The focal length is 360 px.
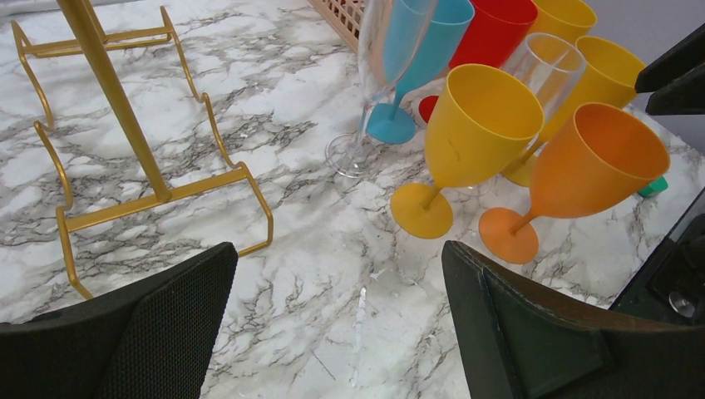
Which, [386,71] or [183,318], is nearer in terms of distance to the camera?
[183,318]

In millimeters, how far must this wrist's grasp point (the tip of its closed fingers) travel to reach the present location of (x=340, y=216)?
240

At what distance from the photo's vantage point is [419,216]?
0.408m

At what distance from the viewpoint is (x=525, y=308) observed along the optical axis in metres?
0.079

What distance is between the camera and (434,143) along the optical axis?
0.993 feet

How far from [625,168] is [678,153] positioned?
16.57 inches

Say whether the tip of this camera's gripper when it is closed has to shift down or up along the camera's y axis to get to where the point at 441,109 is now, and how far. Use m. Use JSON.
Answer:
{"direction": "up", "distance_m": 0.094}

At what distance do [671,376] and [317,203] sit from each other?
0.355m

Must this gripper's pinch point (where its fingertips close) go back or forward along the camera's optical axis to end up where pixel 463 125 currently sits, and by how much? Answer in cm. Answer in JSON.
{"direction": "forward", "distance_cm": 11.9}

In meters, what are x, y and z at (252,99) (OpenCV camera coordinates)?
(-0.132, -0.134, 0.459)

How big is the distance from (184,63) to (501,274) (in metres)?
0.451

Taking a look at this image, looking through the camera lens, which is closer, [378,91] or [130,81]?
[378,91]

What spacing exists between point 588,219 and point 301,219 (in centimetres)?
36.9

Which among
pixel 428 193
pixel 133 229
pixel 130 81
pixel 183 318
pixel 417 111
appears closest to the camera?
pixel 183 318

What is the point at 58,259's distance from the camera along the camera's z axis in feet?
1.005

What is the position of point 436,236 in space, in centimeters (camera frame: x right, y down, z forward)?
(9.0, 3.6, 39.8)

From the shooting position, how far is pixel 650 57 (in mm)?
638

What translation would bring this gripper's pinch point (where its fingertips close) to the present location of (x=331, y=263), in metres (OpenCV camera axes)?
(-0.017, 0.040, 0.207)

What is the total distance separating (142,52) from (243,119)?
0.173 metres

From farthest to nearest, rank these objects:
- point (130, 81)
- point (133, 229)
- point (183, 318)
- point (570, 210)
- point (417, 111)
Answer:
1. point (417, 111)
2. point (130, 81)
3. point (133, 229)
4. point (570, 210)
5. point (183, 318)

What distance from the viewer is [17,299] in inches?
11.16

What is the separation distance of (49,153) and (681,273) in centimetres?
72.4

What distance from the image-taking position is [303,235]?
0.367 metres

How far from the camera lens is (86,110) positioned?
39.7cm

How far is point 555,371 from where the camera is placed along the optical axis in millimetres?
67

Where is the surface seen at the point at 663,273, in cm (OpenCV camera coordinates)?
(37.2, 8.5, 43.0)

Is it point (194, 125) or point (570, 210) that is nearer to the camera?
point (570, 210)
